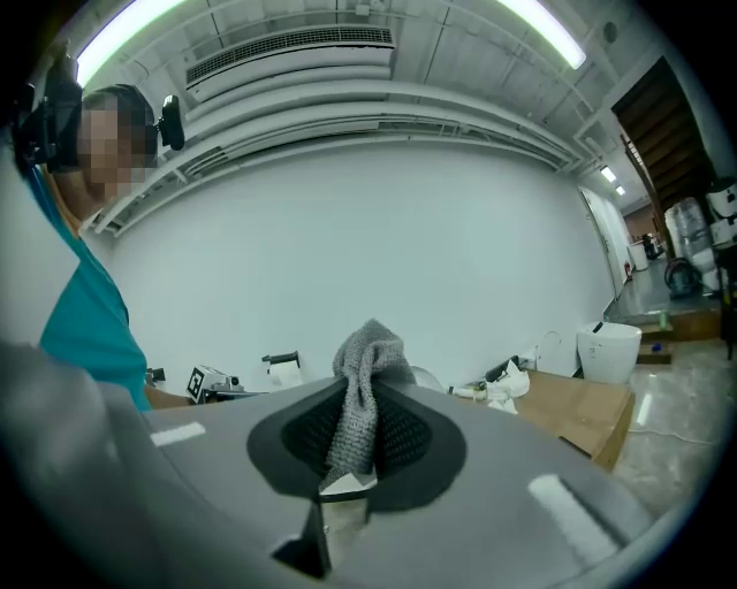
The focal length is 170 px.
<question>dist point x=351, y=153 to point x=323, y=365?
A: 86.5 cm B: 262.2 cm C: 150.6 cm D: 49.7 cm</question>
<answer>C</answer>
<question>Say the depth of point x=491, y=155.
A: 128.1 cm B: 86.6 cm C: 58.6 cm D: 189.5 cm</question>
<answer>A</answer>
<question>Guess how far point x=397, y=287 is from the lens.
A: 55.8 cm B: 98.9 cm</question>
<answer>B</answer>
<question>How much deeper does point x=351, y=153 sit in the image than point x=210, y=237?
A: 19.0 cm B: 38.9 cm</question>
<answer>A</answer>
<question>How far off is point x=397, y=287 from point x=491, y=155?
A: 380.7 cm B: 175.8 cm C: 824.4 cm D: 81.2 cm</question>
<answer>B</answer>
